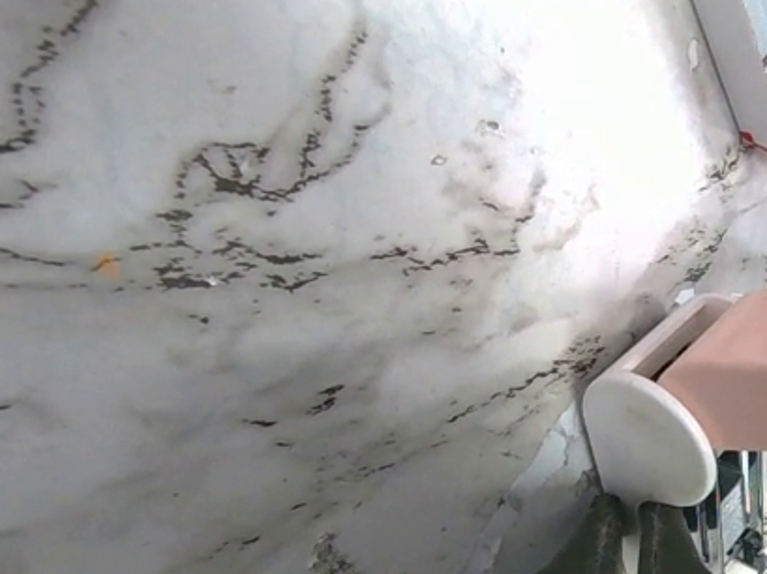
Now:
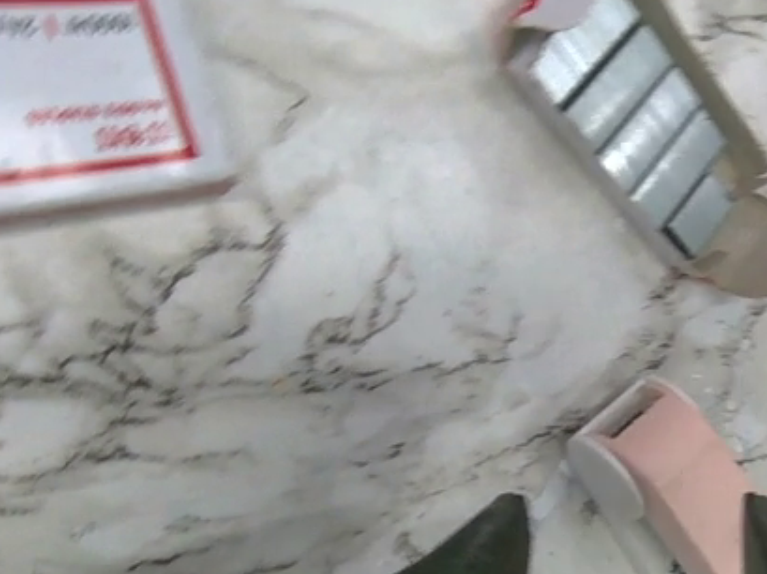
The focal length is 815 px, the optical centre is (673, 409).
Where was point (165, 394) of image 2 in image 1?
out of view
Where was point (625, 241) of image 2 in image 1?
[697, 80]
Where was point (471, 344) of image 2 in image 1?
[467, 219]
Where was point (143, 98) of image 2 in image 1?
out of view
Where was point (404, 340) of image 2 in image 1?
[358, 200]
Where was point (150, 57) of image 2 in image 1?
out of view
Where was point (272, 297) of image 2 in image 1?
[100, 75]
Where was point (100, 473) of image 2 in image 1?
out of view
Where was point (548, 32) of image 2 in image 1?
out of view
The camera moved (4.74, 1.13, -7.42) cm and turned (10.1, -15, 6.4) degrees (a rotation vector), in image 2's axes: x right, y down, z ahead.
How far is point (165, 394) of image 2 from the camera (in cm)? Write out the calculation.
In image 1: out of view, so can't triangulate
Depth ≈ 15.3 cm
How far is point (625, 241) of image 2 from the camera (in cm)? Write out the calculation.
In image 1: (697, 80)
Lens distortion: small
With the camera's turn undone = (697, 80) rotated by (-10.1, 15, -6.4) degrees = (881, 217)
Disparity in x = 881 − 625 = 256 px
Pixels from centre = 881 − 673 = 208 px
Depth = (focal length × move right − pixels from centre × move ahead) ÷ disparity = (815 × 4.74 − 208 × (-7.42)) ÷ 256 = (3863.1 − (-1543.36)) ÷ 256 = 5406.46 ÷ 256 = 21.1 cm
